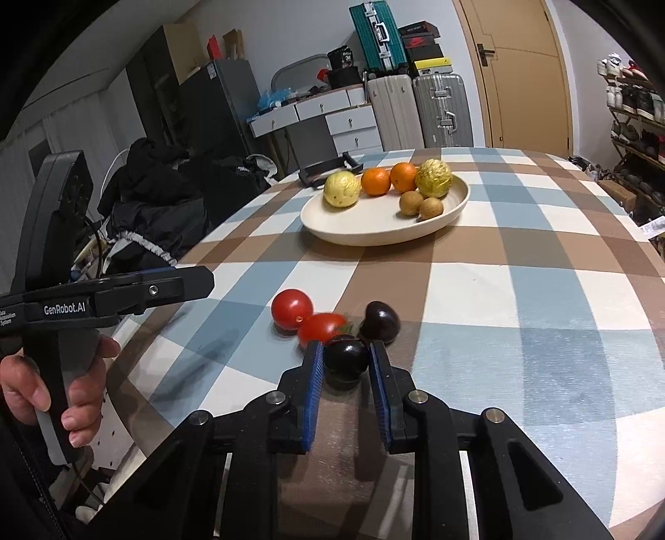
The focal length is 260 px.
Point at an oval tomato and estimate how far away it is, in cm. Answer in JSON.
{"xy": [291, 306], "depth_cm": 16.7}
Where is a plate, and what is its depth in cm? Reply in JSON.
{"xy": [375, 222], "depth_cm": 27.4}
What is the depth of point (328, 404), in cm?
13.1
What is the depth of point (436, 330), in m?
0.150
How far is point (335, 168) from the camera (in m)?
0.536
